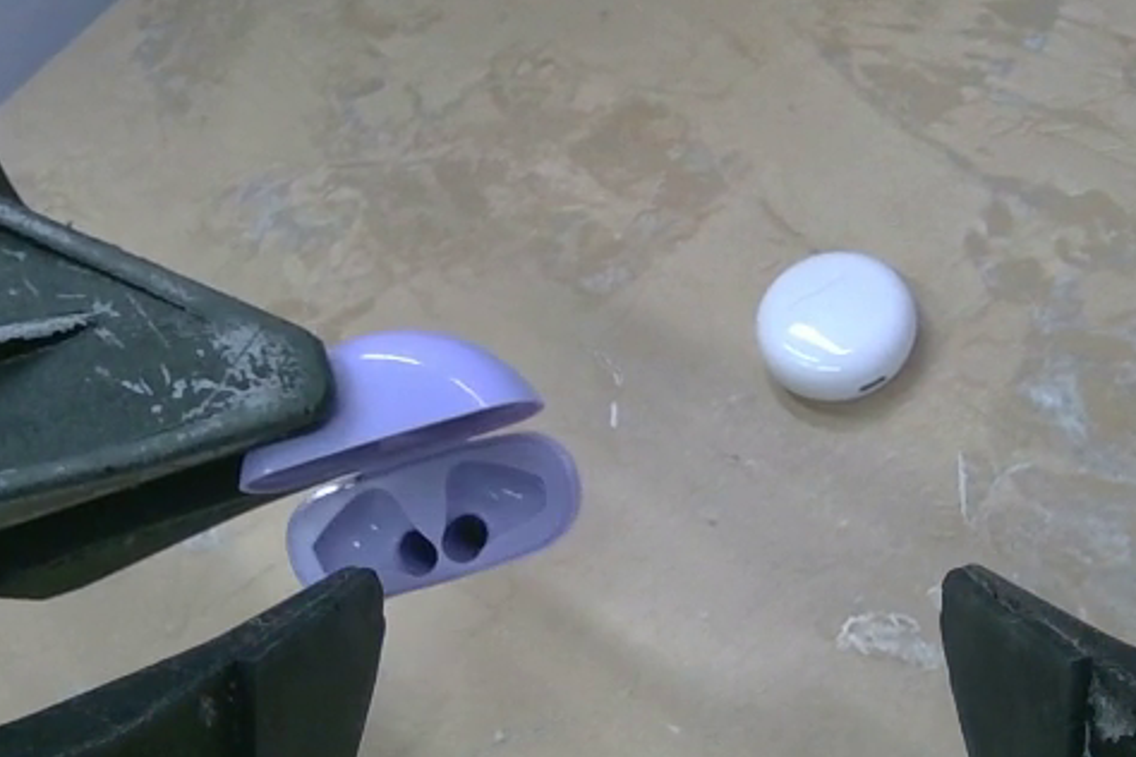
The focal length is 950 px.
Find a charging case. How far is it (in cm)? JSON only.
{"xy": [420, 499], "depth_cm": 14.6}
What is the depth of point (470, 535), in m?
0.149
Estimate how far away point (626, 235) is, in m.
0.347
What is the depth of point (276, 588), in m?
0.324
